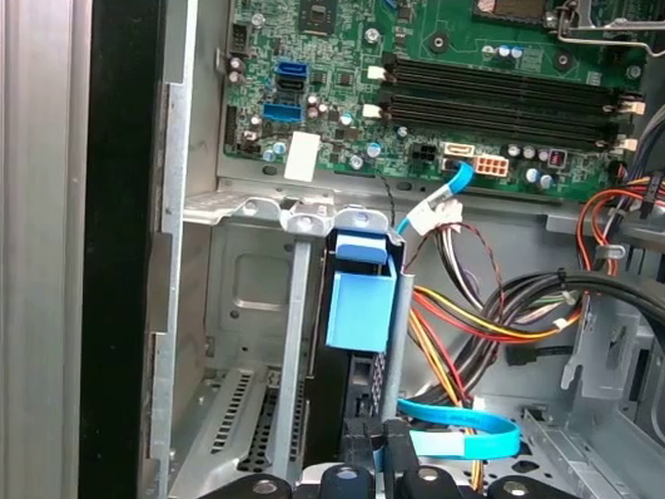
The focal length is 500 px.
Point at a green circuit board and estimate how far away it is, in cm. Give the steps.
Pixel: (274, 28)
Endpoints: (243, 62), (644, 62)
Size in the image = 644 - 243 = 401 px
True size ≈ 23.7 cm
Distance = focal length * true size / size in the image = 500 * 23.7 / 401 = 29.6 cm
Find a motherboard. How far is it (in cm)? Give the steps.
Pixel: (413, 62)
Endpoints: (228, 49), (640, 77)
Size in the image = sqrt((640 - 228)^2 + (77 - 49)^2) = 413 px
True size ≈ 24.4 cm
Distance = focal length * true size / size in the image = 500 * 24.4 / 413 = 29.5 cm
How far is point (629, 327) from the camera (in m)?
0.276
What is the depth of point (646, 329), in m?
0.328
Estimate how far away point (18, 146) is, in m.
0.309
